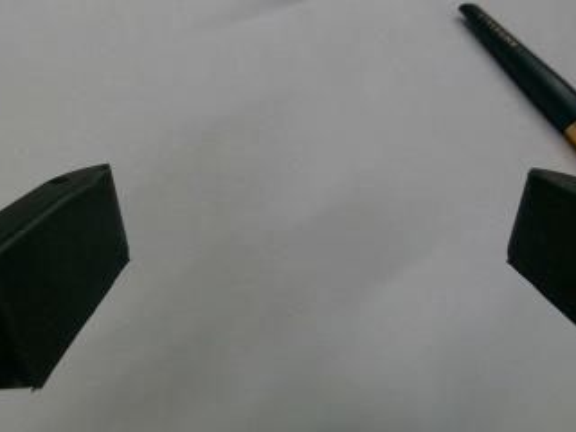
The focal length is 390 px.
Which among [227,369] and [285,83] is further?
[285,83]

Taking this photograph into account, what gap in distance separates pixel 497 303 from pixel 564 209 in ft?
0.356

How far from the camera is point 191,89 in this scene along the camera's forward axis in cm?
20.1

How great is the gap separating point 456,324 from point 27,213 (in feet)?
0.512

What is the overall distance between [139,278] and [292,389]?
0.245 ft

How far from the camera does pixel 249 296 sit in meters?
0.159

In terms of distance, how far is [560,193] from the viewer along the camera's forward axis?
74mm

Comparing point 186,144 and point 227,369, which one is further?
point 186,144

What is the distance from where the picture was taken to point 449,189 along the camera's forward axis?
0.189 metres

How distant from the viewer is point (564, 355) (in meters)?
0.160

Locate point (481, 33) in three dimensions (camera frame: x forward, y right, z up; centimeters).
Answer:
(23.3, 11.8, 11.1)

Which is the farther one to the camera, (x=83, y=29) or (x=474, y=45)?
(x=474, y=45)

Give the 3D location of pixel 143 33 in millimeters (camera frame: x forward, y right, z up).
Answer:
(214, -80, 101)

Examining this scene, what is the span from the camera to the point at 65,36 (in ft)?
0.681

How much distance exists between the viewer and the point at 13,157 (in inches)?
6.90

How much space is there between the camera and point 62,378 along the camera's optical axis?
0.460ft

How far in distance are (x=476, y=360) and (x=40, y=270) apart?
0.157 m

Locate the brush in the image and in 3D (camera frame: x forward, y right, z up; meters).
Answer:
(562, 99), at (0.206, 0.148, 0.063)
